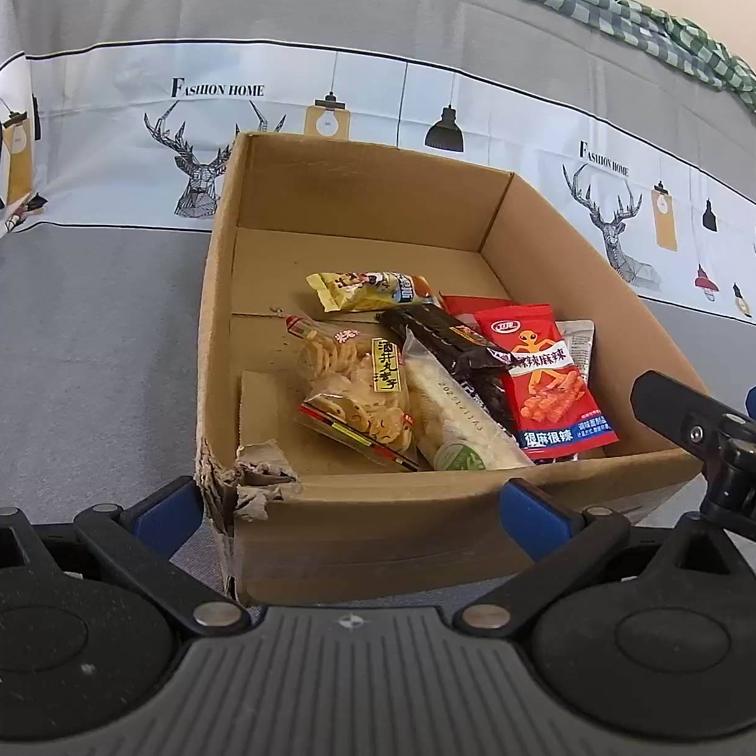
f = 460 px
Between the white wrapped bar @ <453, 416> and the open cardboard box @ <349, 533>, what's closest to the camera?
The open cardboard box.
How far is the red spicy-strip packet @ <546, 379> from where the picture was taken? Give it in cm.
Approximately 29.3 cm.
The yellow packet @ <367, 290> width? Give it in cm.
Approximately 3.2 cm.
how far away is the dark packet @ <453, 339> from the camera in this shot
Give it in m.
Approximately 0.306 m.
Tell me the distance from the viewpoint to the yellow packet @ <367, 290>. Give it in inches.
Approximately 13.7 in.
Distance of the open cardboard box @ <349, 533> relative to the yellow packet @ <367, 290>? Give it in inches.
Approximately 9.1 in.
